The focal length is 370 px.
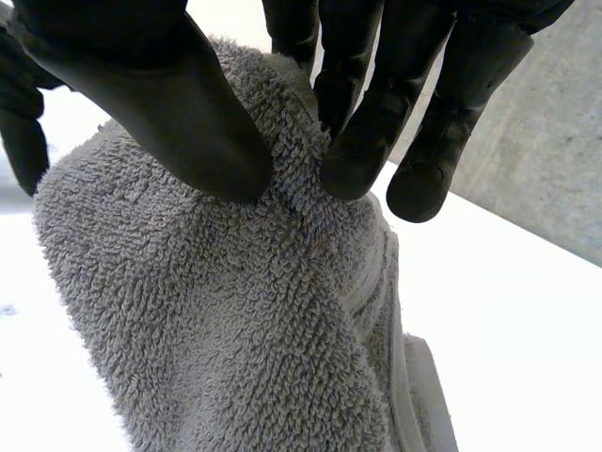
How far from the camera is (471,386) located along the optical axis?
0.899 feet

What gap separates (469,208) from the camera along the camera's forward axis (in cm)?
63.8

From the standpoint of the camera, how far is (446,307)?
35.6 centimetres

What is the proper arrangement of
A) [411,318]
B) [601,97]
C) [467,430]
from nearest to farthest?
1. [467,430]
2. [411,318]
3. [601,97]

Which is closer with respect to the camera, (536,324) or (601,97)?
(536,324)

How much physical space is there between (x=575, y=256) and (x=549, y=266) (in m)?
0.10

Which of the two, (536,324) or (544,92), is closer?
(536,324)

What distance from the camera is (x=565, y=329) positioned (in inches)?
14.73

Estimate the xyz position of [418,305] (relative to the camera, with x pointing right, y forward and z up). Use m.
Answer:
(0.113, 0.349, -0.078)

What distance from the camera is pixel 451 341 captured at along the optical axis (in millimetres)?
314

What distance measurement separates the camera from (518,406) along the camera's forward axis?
0.879 ft

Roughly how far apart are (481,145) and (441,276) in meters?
0.34

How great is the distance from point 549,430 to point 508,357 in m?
0.07

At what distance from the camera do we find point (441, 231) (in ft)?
1.70

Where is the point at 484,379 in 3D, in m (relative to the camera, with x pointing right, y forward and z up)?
(0.144, 0.283, -0.121)

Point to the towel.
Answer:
(235, 330)

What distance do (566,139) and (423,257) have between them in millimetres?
331

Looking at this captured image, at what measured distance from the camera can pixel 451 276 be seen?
413 mm
